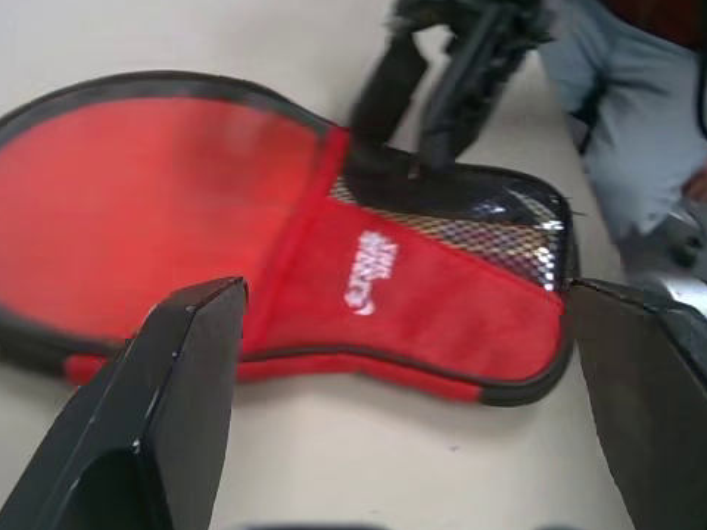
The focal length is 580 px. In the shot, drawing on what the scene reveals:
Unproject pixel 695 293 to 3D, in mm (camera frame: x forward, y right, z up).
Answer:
(345, 205, -17)

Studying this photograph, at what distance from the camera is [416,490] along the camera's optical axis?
20.0 centimetres

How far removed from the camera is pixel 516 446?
213 mm

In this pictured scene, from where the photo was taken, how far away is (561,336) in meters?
0.223

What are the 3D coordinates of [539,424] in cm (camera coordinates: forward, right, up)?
(21.9, 7.0, -6.0)

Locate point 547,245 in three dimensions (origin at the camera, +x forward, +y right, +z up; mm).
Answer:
(243, 81, 8)

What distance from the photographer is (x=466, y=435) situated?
214 mm

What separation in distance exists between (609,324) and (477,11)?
0.181 metres

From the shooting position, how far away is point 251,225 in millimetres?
246

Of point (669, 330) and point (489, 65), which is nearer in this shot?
point (669, 330)

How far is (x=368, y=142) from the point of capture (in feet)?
0.921

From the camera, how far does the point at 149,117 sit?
28.0 cm

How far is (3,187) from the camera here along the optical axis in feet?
0.798

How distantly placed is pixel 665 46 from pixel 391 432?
882mm

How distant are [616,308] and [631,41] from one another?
94.5 cm

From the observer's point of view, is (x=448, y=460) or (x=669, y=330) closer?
(x=669, y=330)

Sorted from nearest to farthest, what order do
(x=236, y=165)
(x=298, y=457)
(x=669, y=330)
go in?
1. (x=669, y=330)
2. (x=298, y=457)
3. (x=236, y=165)

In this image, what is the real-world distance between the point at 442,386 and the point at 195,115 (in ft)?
0.577

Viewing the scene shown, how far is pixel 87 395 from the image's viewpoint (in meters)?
0.065

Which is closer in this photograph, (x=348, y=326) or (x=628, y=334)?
(x=628, y=334)

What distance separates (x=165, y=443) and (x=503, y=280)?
0.607 ft

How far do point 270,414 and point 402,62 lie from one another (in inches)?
6.77

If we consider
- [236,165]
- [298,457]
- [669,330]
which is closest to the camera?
[669,330]
